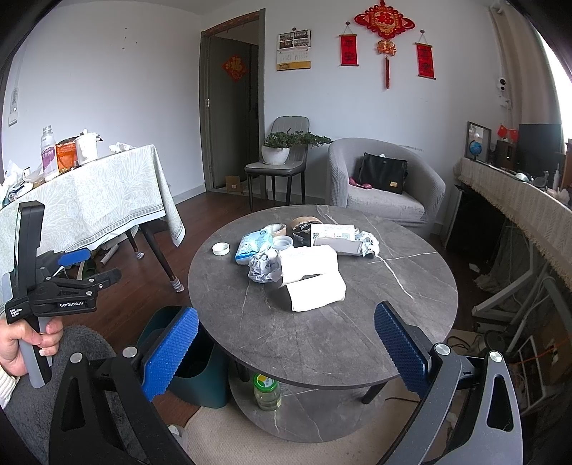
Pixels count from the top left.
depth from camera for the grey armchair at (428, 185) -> 1.053m.
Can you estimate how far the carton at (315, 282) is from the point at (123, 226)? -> 0.728m.
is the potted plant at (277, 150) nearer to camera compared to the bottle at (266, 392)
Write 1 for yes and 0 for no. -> 0
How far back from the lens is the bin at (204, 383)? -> 0.408m.
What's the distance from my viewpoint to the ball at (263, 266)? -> 0.298m.
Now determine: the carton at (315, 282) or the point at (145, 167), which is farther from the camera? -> The point at (145, 167).
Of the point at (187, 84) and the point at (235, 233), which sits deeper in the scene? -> The point at (187, 84).
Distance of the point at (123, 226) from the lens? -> 0.635m.
